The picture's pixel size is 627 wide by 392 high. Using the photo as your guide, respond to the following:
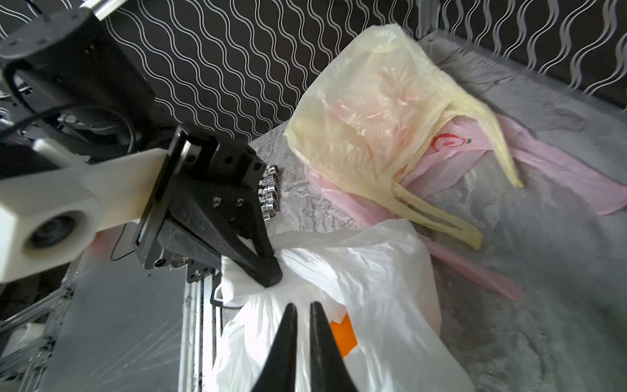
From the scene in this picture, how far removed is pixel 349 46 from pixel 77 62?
484 millimetres

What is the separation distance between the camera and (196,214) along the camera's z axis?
0.437ft

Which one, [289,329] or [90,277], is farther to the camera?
[90,277]

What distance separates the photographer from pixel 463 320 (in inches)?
11.06

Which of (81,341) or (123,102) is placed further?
(81,341)

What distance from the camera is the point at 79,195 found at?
0.099 metres

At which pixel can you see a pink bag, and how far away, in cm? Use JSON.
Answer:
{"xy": [458, 159], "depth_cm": 38.5}

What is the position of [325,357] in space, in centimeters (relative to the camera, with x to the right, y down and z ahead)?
(0.7, 4.8, 6.8)

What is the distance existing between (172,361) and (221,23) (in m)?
0.666

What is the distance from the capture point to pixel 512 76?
43.1 centimetres

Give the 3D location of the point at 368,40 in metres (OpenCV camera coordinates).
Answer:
(0.138, -0.301, 0.468)

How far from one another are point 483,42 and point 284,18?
480mm

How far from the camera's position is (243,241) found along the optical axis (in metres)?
0.147

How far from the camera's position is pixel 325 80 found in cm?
49.9

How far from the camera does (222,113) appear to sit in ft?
2.141

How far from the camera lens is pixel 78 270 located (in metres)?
0.664

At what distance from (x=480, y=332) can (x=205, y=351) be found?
0.423m

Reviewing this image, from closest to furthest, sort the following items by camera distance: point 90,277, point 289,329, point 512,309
point 289,329 → point 512,309 → point 90,277
